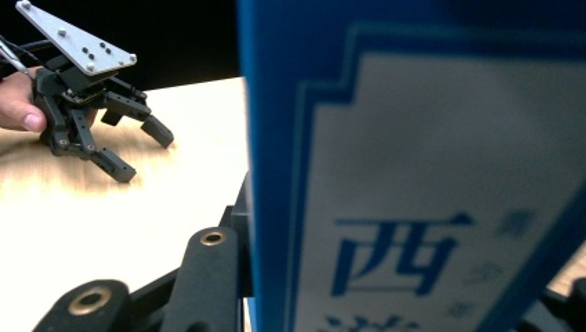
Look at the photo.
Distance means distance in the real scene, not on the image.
The spot at (184,176) and the spot at (149,292) sit about 282 millimetres from each other.
The spot at (170,89) sits 526 millimetres from the camera.
The spot at (170,89) and the spot at (163,298) are 519 millimetres apart.
From the camera's viewpoint, the farther of the spot at (83,165) and the spot at (20,293) is the spot at (83,165).
From where the picture was taken, the spot at (149,292) is about 68 millimetres away.
The distance from the camera to the spot at (184,176) is 335 millimetres.
The camera is separated from the spot at (163,298) by 71 millimetres.
